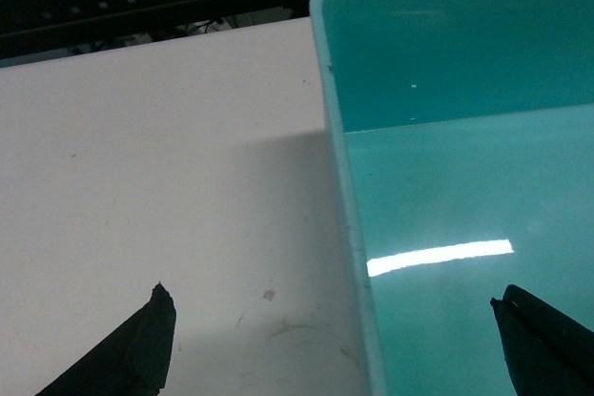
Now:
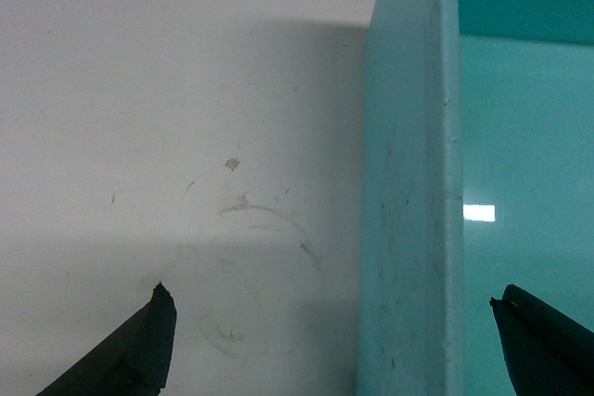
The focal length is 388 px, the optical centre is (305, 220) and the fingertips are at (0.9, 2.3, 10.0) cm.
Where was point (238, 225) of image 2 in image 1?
[285, 346]
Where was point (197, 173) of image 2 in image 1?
[243, 309]
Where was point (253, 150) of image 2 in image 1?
[283, 279]
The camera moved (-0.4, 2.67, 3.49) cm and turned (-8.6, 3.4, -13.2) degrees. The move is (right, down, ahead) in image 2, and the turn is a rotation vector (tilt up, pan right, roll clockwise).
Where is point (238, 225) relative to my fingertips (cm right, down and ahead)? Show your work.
Match in image 1: (285, 346)
Lens distortion: small
Without the rotation = (285, 346) rotated by (8.6, -3.4, 13.2) degrees = (242, 275)
Shift in y = 275 − 225 = 50 px
Pixels from centre = 275 − 220 = 55 px
Depth = (focal length × move down − pixels from centre × move ahead) / shift = (388 × 2.67 − 55 × 3.49) / 50 = (1035.96 − 191.95) / 50 = 844.01 / 50 = 16.9 cm
Right of the camera = (x − centre x) × depth / focal length = (238 − 305) × 16.9 / 388 = -2.9 cm
Down from the camera = (y − centre y) × depth / focal length = (225 − 220) × 16.9 / 388 = 0.2 cm
From the fingertips = (right, down, depth) − fingertips = (-2.9, 0.2, 16.9) − (0.9, 2.3, 10.0) = (-3.8, -2.1, 6.9) cm
Between the fingers? no
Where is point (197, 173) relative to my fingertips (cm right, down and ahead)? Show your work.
Match in image 1: (243, 309)
Lens distortion: small
Without the rotation = (243, 309) rotated by (8.6, -3.4, 13.2) degrees = (209, 232)
Shift in y = 232 − 173 = 59 px
Pixels from centre = 232 − 220 = 12 px
Depth = (focal length × move down − pixels from centre × move ahead) / shift = (388 × 2.67 − 12 × 3.49) / 59 = (1035.96 − 41.88) / 59 = 994.08 / 59 = 16.8 cm
Right of the camera = (x − centre x) × depth / focal length = (197 − 305) × 16.8 / 388 = -4.7 cm
Down from the camera = (y − centre y) × depth / focal length = (173 − 220) × 16.8 / 388 = -2.0 cm
From the fingertips = (right, down, depth) − fingertips = (-4.7, -2.0, 16.8) − (0.9, 2.3, 10.0) = (-5.6, -4.3, 6.8) cm
Between the fingers? no
